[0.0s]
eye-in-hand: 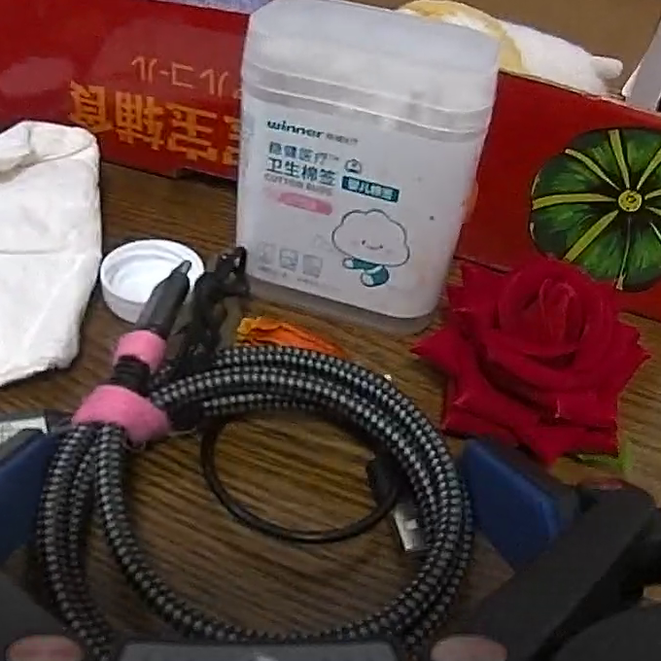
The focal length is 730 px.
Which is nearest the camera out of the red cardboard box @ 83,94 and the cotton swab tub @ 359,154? cotton swab tub
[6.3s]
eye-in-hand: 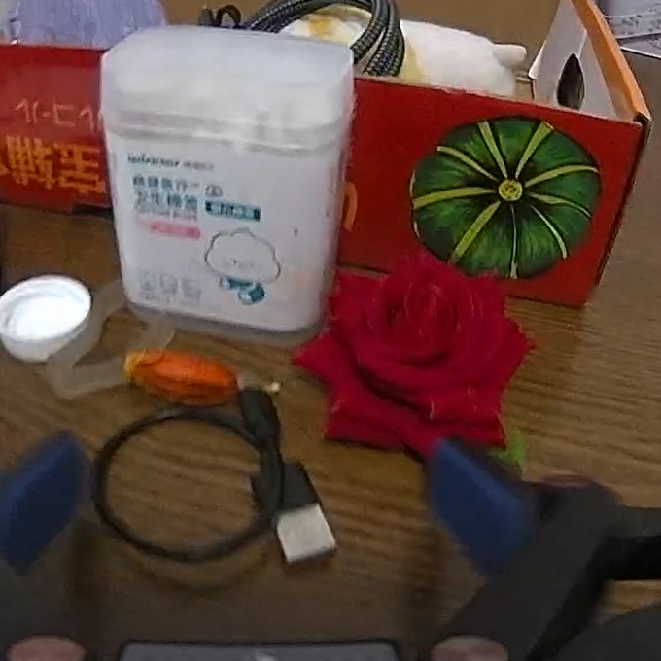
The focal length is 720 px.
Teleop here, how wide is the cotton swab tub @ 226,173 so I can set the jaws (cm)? 6.3
